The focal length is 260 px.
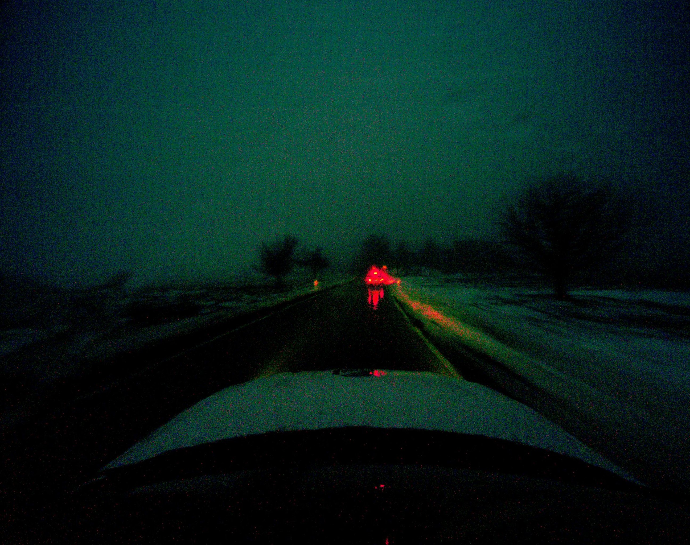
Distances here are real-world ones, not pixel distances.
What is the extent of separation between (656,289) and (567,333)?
49.7 ft

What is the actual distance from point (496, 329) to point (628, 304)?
8.29 meters

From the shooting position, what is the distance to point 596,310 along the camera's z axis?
31.1 ft

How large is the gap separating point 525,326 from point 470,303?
4.98 meters

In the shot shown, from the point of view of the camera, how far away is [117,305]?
16.3m

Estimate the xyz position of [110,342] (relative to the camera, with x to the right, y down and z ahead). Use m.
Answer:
(-5.64, 1.68, 6.09)

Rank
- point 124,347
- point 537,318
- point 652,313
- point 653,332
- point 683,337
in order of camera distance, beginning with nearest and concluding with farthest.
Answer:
1. point 124,347
2. point 683,337
3. point 653,332
4. point 537,318
5. point 652,313

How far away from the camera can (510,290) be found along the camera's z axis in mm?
17841

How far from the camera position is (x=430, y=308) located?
995cm

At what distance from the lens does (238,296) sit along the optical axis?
20.0 metres

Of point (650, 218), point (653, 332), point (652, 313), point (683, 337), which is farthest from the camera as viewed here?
point (650, 218)

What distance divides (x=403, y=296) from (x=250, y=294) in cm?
1264

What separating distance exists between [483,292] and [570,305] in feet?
23.2

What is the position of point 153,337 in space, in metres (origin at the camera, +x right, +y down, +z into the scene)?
(-4.44, 1.48, 5.86)

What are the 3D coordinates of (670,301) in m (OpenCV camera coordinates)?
(13.37, 1.27, 10.76)

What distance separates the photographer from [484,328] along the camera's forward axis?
621cm

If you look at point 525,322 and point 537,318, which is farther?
point 537,318

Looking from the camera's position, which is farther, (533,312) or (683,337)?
(533,312)

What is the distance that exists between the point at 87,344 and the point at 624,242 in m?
18.3

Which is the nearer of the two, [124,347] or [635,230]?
[124,347]

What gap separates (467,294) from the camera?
55.4ft

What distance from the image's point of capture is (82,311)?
14068 millimetres

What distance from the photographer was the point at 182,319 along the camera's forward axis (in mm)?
9103
